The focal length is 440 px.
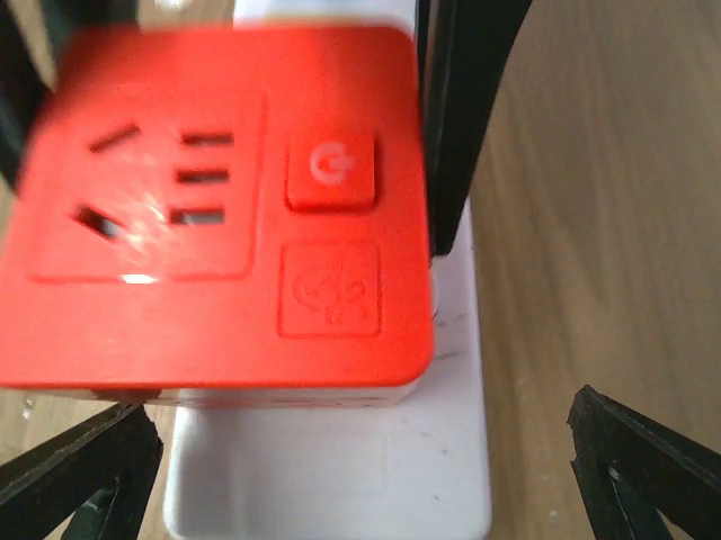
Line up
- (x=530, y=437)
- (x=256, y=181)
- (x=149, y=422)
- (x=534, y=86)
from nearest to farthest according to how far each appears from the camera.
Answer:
(x=256, y=181), (x=149, y=422), (x=530, y=437), (x=534, y=86)

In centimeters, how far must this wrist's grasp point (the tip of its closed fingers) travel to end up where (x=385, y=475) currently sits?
1.7

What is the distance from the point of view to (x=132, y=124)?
6.7 cm

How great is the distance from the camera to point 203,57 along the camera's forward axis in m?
0.070

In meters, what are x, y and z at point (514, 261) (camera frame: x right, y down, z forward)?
(0.053, -0.004, 0.155)

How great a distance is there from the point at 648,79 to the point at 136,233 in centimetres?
20.6

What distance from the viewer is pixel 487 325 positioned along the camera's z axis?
14.8cm

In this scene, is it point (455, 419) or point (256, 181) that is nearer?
point (256, 181)

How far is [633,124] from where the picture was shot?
0.174m

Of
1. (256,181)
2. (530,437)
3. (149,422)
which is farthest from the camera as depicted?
(530,437)

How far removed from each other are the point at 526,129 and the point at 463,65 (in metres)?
0.129

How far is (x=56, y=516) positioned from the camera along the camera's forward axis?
0.212ft

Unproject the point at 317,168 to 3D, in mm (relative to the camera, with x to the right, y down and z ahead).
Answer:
(-6, -14, 60)

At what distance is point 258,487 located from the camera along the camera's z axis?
0.104m

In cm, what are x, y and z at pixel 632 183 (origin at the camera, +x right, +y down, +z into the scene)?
(10.2, -3.3, 16.5)

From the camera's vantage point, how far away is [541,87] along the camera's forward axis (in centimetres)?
17.9

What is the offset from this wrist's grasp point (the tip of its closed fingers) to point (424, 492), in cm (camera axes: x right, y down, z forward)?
(1.4, 1.8, 0.6)

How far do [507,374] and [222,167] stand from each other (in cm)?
11.5

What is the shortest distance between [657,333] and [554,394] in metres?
0.042

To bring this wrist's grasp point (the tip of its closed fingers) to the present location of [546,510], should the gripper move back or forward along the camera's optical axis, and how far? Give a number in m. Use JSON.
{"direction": "forward", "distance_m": 0.034}

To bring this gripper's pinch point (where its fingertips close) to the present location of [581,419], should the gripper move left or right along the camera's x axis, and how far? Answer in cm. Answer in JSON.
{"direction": "right", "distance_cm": 4.5}

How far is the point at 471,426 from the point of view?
107mm

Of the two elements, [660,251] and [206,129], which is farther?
[660,251]

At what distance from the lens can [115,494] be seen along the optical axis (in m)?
0.082

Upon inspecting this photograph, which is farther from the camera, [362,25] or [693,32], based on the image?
[693,32]

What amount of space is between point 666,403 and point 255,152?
0.149 meters

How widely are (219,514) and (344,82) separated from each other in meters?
0.098
